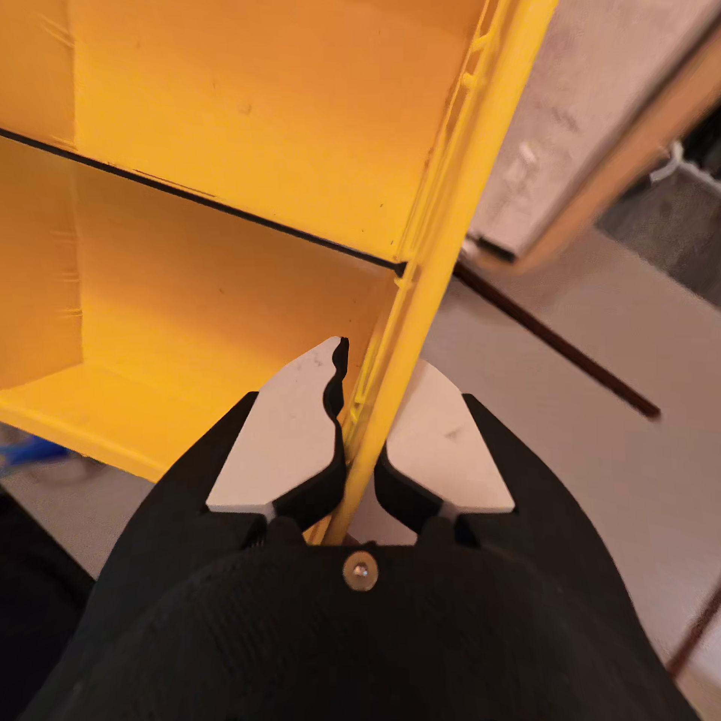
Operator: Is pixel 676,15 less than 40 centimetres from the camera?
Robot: Yes
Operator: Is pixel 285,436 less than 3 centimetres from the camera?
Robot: No
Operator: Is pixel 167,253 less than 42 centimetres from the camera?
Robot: Yes
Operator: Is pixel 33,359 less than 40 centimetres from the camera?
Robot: Yes
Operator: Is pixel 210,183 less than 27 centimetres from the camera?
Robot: Yes
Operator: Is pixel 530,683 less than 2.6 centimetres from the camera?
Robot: No
